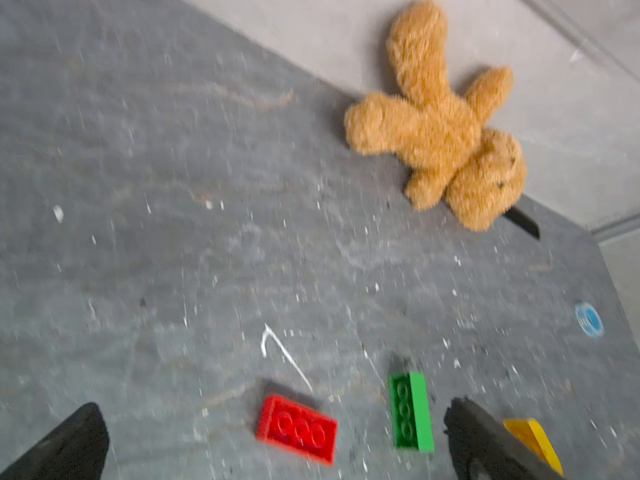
- horizontal and vertical TCP correction for the lego at (298, 430): Right 17 millimeters, down 184 millimeters.
- fingertip distance (the green brick): 302 millimeters.
- fingers to the lego at (298, 430) forward along the gripper's axis: 125 millimeters.
